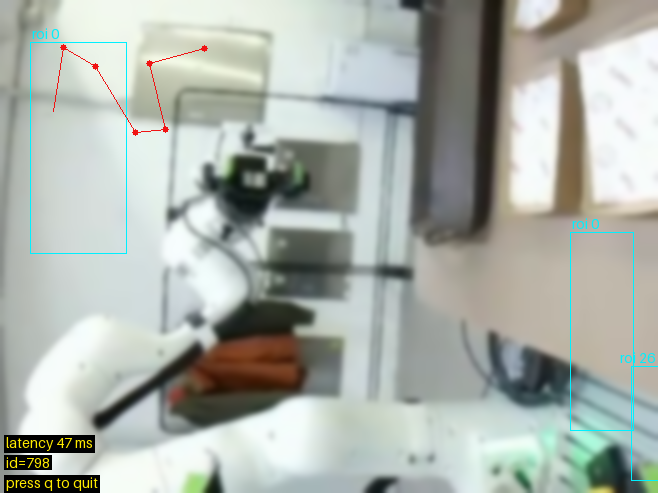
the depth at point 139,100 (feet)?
13.9ft
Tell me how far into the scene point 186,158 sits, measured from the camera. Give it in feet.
14.0ft
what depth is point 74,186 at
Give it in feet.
13.7ft
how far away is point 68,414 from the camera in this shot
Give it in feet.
3.1ft
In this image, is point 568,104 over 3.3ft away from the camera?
no
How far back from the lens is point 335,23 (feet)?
14.5ft
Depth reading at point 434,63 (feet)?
3.7ft
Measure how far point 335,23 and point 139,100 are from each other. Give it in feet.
4.2ft
